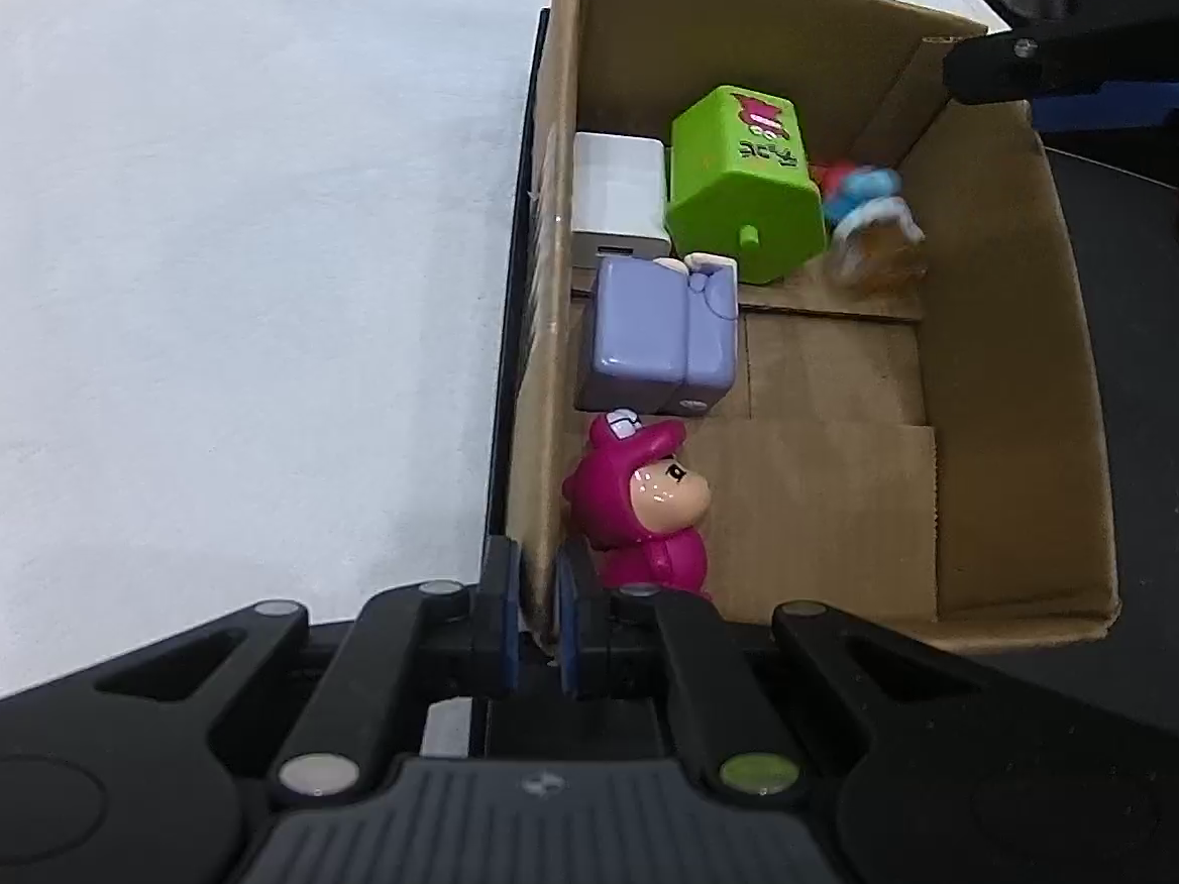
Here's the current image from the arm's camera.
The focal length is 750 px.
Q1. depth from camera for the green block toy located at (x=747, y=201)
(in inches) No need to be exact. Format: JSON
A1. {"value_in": 9}

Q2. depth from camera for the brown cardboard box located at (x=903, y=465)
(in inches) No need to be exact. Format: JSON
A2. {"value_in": 9}

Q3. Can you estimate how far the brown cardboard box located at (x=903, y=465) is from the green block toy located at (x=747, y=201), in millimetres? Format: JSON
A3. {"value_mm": 104}

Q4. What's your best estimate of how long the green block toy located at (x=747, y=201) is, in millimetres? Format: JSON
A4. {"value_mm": 66}

